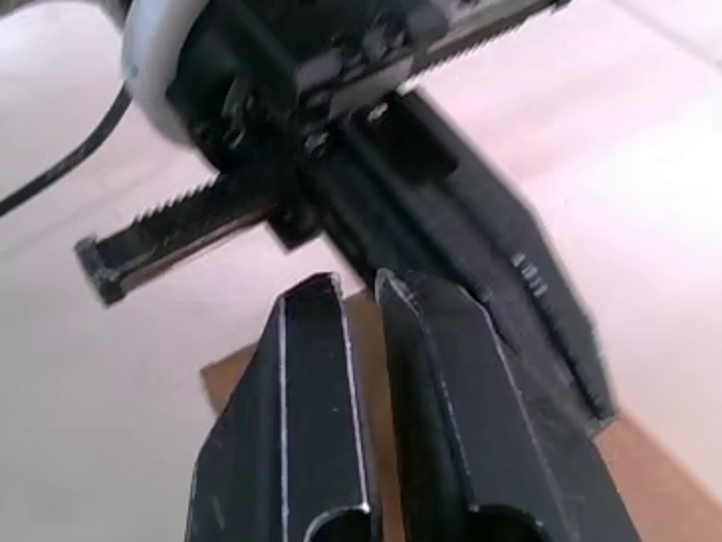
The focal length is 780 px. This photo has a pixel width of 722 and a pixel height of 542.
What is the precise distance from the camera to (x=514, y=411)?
0.07 meters

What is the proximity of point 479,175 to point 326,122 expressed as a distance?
29 millimetres

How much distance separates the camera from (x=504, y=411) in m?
0.07

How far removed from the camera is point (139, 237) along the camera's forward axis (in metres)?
0.14

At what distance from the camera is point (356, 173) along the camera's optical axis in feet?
0.47

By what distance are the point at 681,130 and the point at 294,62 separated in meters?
0.23

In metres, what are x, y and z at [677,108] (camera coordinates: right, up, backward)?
(0.126, 0.065, -0.318)

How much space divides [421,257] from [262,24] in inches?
1.90

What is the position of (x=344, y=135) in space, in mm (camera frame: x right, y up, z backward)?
(-3, 25, -143)

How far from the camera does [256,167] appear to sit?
0.15 m

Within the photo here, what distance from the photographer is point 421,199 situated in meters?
0.14

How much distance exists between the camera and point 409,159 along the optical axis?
143mm

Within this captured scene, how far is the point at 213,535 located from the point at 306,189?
0.10m

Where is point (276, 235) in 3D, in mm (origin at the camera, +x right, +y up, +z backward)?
(-18, 8, -164)

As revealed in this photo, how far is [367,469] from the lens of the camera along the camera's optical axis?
0.207 feet

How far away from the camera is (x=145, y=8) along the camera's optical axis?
0.14 m

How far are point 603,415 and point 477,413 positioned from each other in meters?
0.06
